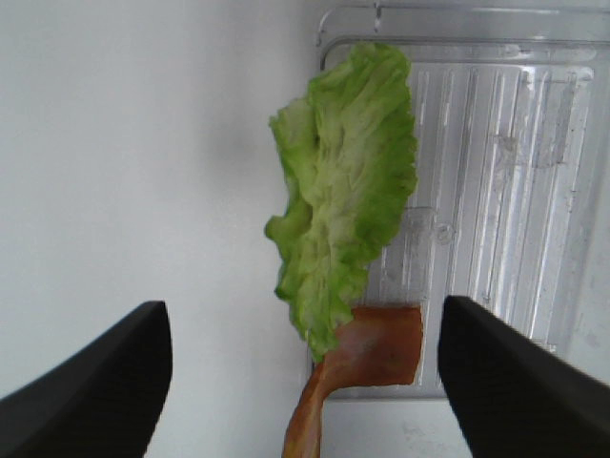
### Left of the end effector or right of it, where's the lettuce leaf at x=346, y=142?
Right.

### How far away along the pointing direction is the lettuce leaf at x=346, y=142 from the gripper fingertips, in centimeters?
I'd say 7.5 centimeters.

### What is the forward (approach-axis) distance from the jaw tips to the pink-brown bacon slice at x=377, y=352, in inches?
Approx. 3.6 inches.

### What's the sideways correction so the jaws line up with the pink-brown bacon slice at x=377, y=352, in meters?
Roughly 0.039 meters right for the pink-brown bacon slice at x=377, y=352.

